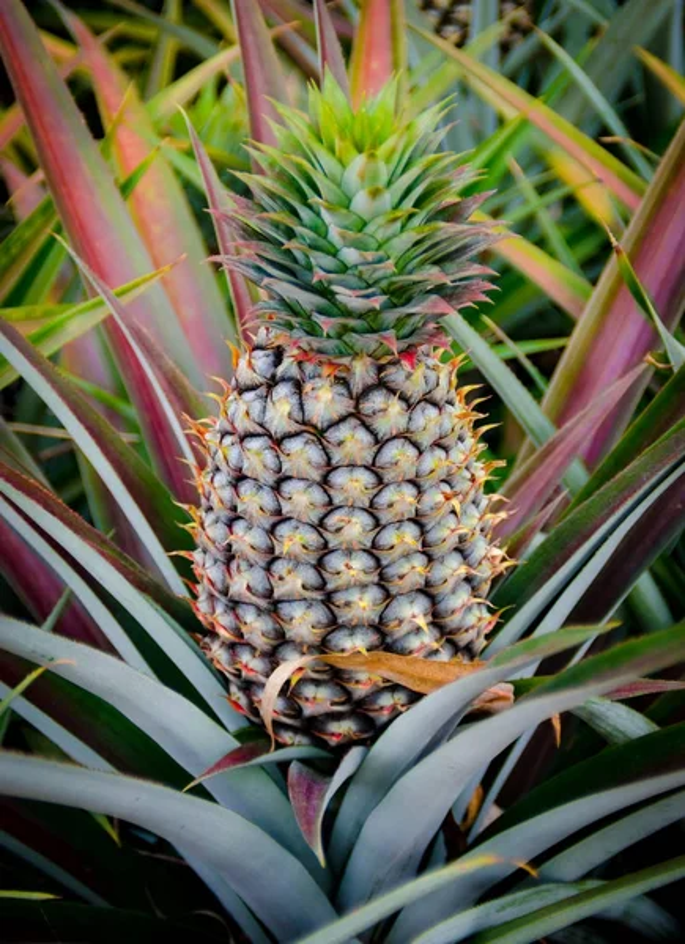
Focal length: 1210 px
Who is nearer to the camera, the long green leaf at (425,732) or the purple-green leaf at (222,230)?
the long green leaf
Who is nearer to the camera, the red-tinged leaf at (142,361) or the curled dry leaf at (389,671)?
the curled dry leaf
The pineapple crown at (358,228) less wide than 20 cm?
yes
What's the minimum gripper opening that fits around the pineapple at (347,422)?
roughly 12.2 cm
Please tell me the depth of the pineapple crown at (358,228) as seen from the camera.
roughly 53.6 cm
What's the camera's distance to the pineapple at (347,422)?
roughly 54.2 cm
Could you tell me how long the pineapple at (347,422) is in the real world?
roughly 29.6 cm
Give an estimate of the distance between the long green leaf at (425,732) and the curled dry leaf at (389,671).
roughly 5.8 cm
